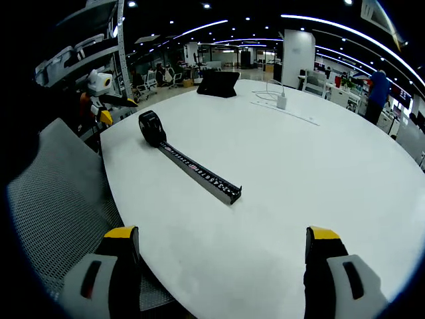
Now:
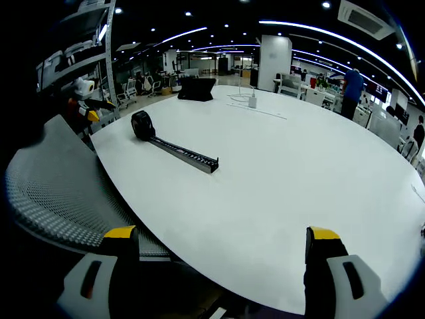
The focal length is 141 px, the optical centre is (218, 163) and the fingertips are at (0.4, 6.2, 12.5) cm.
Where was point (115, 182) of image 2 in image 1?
[114, 193]
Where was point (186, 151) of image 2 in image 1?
[201, 169]
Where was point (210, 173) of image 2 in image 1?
[229, 204]
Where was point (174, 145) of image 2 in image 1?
[187, 157]
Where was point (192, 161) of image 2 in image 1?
[208, 184]
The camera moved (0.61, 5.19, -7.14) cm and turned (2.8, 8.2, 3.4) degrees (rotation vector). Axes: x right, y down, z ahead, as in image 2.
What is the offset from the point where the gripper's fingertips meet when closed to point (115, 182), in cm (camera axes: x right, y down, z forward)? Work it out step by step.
Match in image 1: (114, 193)
Lens distortion: too large to triangulate
Depth by eye: about 25.5 cm
Right of the camera: about -23.0 cm
Down from the camera: about 4.3 cm
Offset = (right, down, depth) - fingertips = (-23.0, 4.3, 25.5) - (0.4, 6.2, 12.5) = (-23.4, -1.9, 13.0) cm
Between the fingers? no
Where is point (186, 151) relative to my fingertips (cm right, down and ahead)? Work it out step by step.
Match in image 1: (201, 169)
Lens distortion: small
Without the rotation = (201, 169) rotated by (-2.8, -8.2, -3.4) degrees = (181, 178)
Parallax in y = 178 - 151 = 27 px
Pixels from centre = 178 - 163 = 15 px
Depth = (focal length * move down - pixels from centre * move ahead) / parallax = (141 * 5.19 - 15 * (-7.14)) / 27 = (731.79 - (-107.1)) / 27 = 838.89 / 27 = 31.1 cm
Right of the camera = (x - centre x) * depth / focal length = (186 - 218) * 31.1 / 141 = -7.1 cm
Down from the camera = (y - centre y) * depth / focal length = (151 - 163) * 31.1 / 141 = -2.6 cm
Offset = (right, down, depth) - fingertips = (-7.1, -2.6, 31.1) - (0.4, 6.2, 12.5) = (-7.5, -8.8, 18.6) cm
Between the fingers? no
